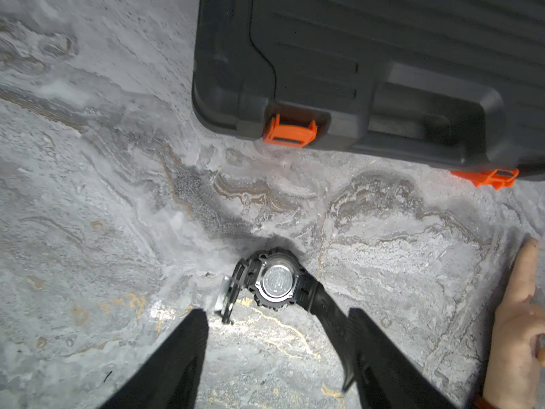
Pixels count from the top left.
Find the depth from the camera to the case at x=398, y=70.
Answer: 0.163 metres
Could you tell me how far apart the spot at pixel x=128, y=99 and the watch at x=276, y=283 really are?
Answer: 0.205 metres
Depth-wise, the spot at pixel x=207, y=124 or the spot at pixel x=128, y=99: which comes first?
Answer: the spot at pixel x=207, y=124
